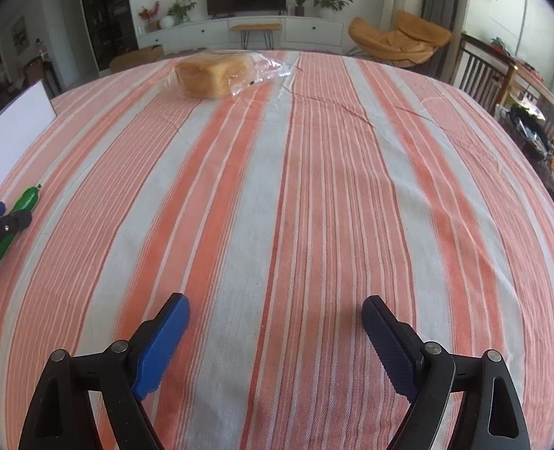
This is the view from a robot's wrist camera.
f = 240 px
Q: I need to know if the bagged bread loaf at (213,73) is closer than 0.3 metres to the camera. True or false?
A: true
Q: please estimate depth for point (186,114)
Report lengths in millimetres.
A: 231
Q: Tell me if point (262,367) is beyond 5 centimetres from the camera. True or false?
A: true
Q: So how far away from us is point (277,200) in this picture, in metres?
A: 0.157
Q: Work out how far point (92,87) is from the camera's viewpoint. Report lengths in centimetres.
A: 37.9
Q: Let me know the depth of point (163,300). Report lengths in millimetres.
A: 116
